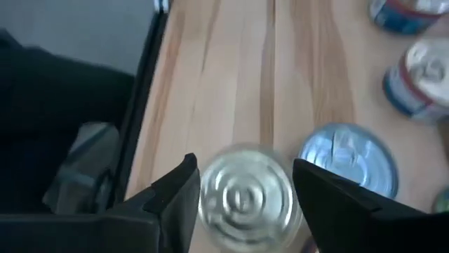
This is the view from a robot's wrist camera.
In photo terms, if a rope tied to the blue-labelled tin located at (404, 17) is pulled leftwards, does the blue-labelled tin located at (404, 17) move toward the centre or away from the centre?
toward the centre
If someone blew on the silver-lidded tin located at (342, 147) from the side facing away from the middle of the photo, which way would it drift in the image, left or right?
left
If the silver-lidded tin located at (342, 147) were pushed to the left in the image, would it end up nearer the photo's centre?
yes
